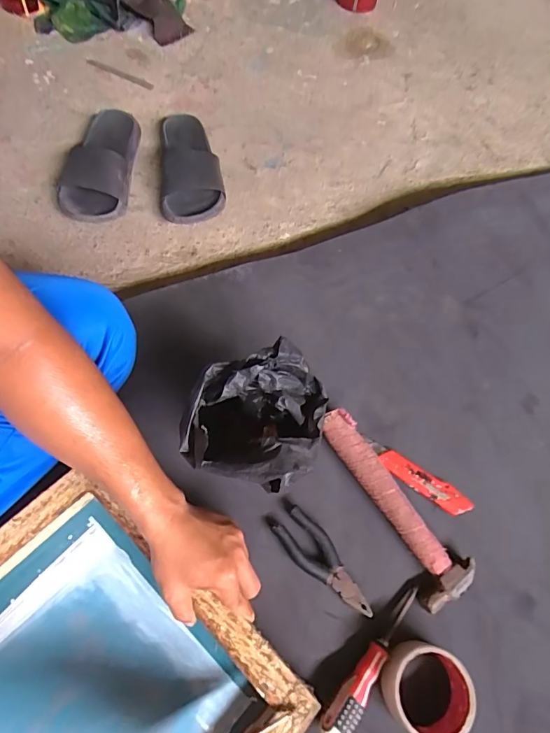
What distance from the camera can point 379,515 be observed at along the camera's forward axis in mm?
551

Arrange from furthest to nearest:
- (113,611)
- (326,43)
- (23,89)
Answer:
(326,43)
(23,89)
(113,611)

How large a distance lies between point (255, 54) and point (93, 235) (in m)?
0.561

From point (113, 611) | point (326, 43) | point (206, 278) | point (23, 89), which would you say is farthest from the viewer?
point (326, 43)

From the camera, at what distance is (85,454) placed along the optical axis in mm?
417

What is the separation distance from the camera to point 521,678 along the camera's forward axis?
48.8 cm

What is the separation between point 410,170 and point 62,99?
0.688m

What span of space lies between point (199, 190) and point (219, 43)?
45.4cm

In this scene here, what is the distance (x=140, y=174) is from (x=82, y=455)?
568mm

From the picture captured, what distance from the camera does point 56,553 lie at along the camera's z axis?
0.502 m

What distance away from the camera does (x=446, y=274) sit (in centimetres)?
69.7

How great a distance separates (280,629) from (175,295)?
46.8cm

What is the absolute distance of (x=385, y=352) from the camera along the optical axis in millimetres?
656

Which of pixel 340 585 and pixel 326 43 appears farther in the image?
pixel 326 43

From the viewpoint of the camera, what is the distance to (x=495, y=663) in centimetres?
49.3

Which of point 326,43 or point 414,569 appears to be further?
point 326,43

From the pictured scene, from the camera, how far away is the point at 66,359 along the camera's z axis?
1.322 ft

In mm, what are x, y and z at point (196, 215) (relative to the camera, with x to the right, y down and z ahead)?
(-131, -253, 716)

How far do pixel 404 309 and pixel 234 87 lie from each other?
624 millimetres

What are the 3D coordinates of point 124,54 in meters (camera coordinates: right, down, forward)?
(-0.314, -0.650, 0.891)

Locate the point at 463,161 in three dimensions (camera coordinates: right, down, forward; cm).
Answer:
(38.9, -42.4, 88.1)

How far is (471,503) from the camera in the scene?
0.563m

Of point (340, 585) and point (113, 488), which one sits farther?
point (340, 585)
